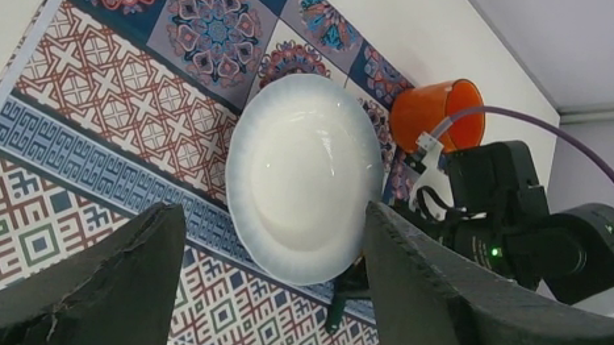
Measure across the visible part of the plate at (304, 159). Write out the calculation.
Real size ≈ 20.4 cm
Opposite edges: (267, 272), (335, 84)
Size in pixels = √((335 - 267)² + (272 - 84)²) = 200 px
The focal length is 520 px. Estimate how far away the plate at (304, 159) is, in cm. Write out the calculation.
Distance = focal length · real size / size in pixels = 520 · 20.4 / 200 = 53.0 cm
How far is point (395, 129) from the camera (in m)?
0.642
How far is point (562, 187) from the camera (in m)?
0.954
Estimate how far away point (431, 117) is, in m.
0.596
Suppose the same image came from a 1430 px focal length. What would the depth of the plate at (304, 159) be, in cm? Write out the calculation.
Distance = focal length · real size / size in pixels = 1430 · 20.4 / 200 = 145.9 cm
